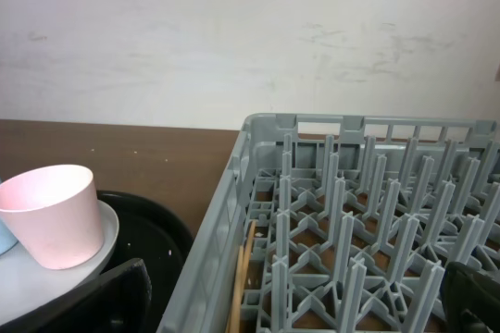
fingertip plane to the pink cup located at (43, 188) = 0.189 m
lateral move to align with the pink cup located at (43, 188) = left 0.250 m
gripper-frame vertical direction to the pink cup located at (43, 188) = down
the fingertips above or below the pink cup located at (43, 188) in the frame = below
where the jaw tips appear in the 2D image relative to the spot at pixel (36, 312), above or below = above
